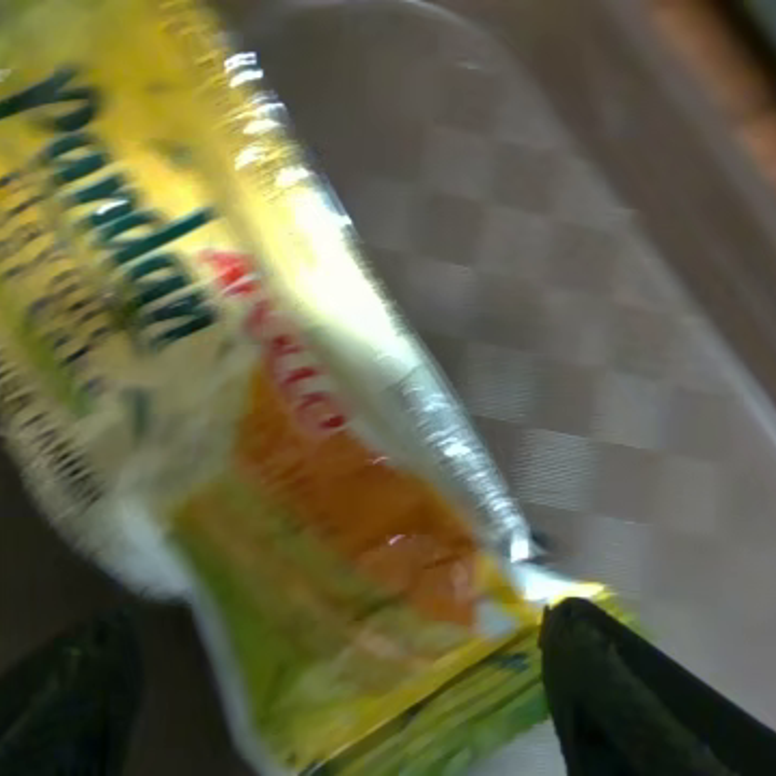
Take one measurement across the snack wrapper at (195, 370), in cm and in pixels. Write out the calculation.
Actual span ≈ 5.2 cm
Endpoints: (27, 483), (363, 260)
Span in the image = √((363 - 27)² + (483 - 260)²) = 403 px
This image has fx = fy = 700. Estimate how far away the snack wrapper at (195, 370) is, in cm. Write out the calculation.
Depth = focal length · actual span / span in the image = 700 · 5.2 / 403 = 9.0 cm
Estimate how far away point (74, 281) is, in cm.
8.7
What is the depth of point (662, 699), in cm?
6.5
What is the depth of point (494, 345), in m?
0.116
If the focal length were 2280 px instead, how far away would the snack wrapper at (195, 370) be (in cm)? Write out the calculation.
Depth = focal length · actual span / span in the image = 2280 · 5.2 / 403 = 29.4 cm
